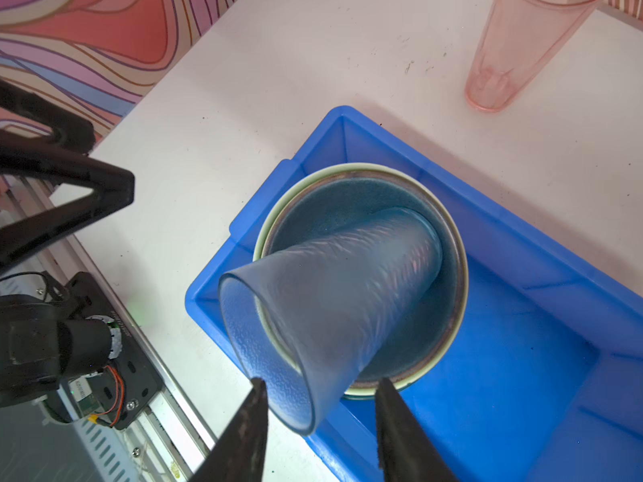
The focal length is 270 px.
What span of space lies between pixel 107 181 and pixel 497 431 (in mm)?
371

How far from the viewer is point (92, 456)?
12.96 inches

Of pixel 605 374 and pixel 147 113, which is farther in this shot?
pixel 147 113

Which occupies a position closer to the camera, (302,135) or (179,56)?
(302,135)

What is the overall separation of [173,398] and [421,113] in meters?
0.468

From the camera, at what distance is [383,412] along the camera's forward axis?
0.258 ft

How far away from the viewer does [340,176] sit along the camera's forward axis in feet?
0.676

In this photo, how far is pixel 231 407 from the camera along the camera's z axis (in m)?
0.320

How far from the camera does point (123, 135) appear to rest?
428mm

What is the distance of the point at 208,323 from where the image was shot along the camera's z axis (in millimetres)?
245

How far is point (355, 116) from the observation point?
26.5 cm

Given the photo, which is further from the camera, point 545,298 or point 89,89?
point 89,89

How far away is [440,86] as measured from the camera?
14.35 inches

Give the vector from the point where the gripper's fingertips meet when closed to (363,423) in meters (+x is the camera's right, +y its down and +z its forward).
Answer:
(0.046, 0.132, 0.194)

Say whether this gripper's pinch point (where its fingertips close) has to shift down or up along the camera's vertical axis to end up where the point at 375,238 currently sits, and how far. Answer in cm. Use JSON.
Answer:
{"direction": "up", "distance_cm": 5.1}

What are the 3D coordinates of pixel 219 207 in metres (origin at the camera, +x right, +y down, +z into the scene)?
(-0.143, -0.044, 0.377)

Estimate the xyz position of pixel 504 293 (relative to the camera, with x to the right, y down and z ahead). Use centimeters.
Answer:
(20.2, 5.4, 29.7)

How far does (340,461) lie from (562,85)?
0.469 meters

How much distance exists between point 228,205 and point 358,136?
0.202 meters

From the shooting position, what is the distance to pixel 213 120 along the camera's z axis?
0.408 metres

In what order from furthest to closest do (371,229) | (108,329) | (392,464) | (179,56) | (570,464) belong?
(179,56) > (108,329) > (570,464) > (371,229) > (392,464)

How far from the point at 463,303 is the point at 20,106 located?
0.255 m

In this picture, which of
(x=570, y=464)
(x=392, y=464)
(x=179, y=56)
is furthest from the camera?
(x=179, y=56)

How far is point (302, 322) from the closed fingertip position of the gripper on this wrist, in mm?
26

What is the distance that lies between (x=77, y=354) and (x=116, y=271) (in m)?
0.116

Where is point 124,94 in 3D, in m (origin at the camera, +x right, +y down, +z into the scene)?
(-0.351, -0.246, 0.482)

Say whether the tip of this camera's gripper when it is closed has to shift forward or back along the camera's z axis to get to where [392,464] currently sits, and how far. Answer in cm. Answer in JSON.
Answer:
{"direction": "back", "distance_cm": 2.1}
